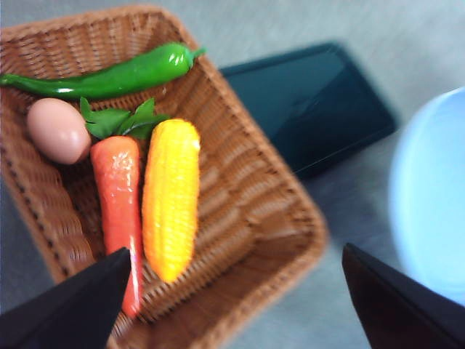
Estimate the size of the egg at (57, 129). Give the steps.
Actual size ≈ 5.6 cm
Edges: (41, 99), (75, 161)
Apparent size = sqrt((75 - 41)^2 + (161 - 99)^2) = 71 px
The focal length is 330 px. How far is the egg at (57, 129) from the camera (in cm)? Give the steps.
Depth = focal length * actual size / apparent size = 330 * 5.6 / 71 = 26.0 cm
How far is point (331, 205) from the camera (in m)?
0.374
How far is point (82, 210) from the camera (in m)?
0.281
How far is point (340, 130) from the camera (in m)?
0.421
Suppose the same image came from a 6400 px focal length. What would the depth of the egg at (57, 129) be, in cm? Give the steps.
Depth = focal length * actual size / apparent size = 6400 * 5.6 / 71 = 504.8 cm
